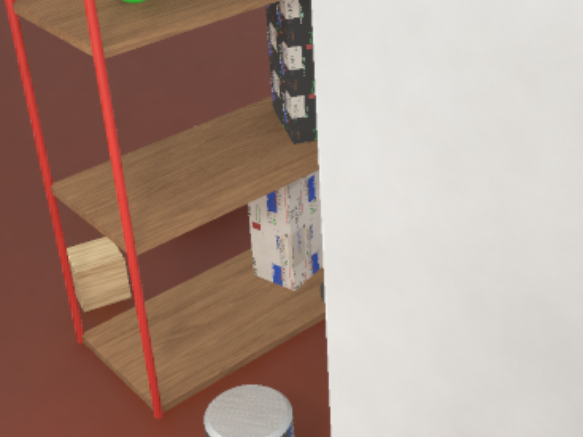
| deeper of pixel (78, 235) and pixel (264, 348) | pixel (78, 235) |
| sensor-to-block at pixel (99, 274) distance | 1.105 m |
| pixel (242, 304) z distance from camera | 1.104 m |
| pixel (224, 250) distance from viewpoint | 1.212 m |
